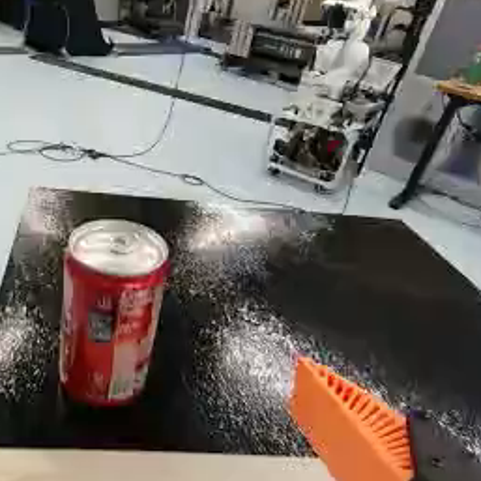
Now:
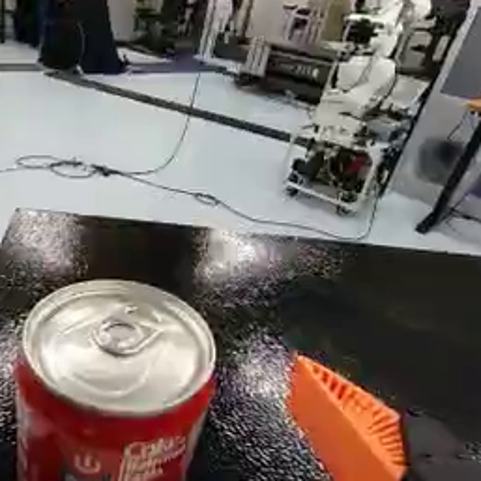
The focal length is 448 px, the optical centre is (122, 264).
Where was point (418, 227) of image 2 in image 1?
[392, 203]
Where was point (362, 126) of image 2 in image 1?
[338, 107]
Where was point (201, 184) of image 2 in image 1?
[187, 165]
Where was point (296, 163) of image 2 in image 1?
[277, 144]
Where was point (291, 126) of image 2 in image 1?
[272, 107]
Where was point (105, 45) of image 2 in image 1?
[90, 27]
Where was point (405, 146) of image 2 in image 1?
[380, 126]
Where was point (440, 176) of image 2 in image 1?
[413, 154]
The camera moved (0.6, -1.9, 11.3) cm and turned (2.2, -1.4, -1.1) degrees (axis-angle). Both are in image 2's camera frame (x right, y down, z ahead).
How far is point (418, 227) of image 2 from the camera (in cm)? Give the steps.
Match in image 1: (392, 203)
Lens distortion: small
Corrected for the turn = (392, 203) rotated by (-2.2, 1.4, 1.1) degrees = (407, 225)
Shift in x = 407 - 418 = -11 px
Pixels from centre = 407 - 122 = 285 px
Depth = (focal length * move right - pixels from centre * move ahead) / shift = (448 * 0.6 - 285 * 11.3) / (-11) = (268.8 - 3220.5) / (-11) = -2951.7 / (-11) = 268.3 cm
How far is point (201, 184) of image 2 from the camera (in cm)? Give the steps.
Match in image 1: (187, 165)
Lens distortion: small
Corrected for the turn = (187, 165) rotated by (-2.2, 1.4, 1.1) degrees = (199, 184)
Shift in x = 199 - 201 = -2 px, too small to triangulate
Depth by eye ~ 276.6 cm
